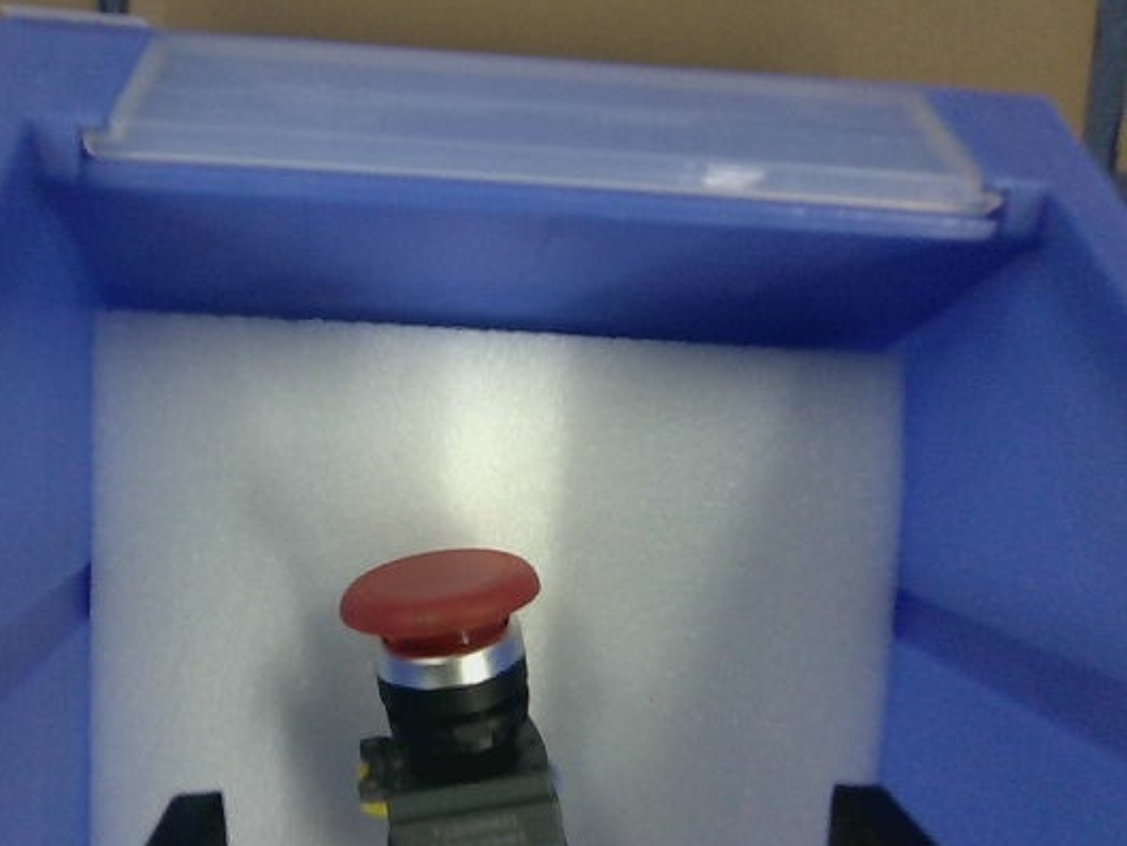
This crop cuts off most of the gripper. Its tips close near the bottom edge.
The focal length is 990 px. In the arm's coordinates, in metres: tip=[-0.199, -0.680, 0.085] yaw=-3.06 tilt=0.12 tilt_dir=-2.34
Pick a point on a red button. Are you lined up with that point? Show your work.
Red button: pixel (450, 744)
Going straight down, the gripper lands at: (501, 761)
Gap right in the image ≈ -0.010 m
Gap up in the image ≈ 0.004 m
Image right, in the arm's axes = (cos(yaw), sin(yaw)) = (cos(-3.06), sin(-3.06)) = (-0.997, -0.082)
Image up, in the arm's axes = (-sin(yaw), cos(yaw)) = (0.082, -0.997)
Move = gap right * image right + gap up * image up = -0.010 * (-0.997, -0.082) + 0.004 * (0.082, -0.997) = (0.010, -0.003) m
Goal = tip + move = (-0.199, -0.680) + (0.010, -0.003) = (-0.189, -0.683) m
Length of the move = sqrt(0.010^2 + (-0.003)^2) = 0.010 m
Lined up (within 0.02 m)? 0.010 < 0.02, so yes
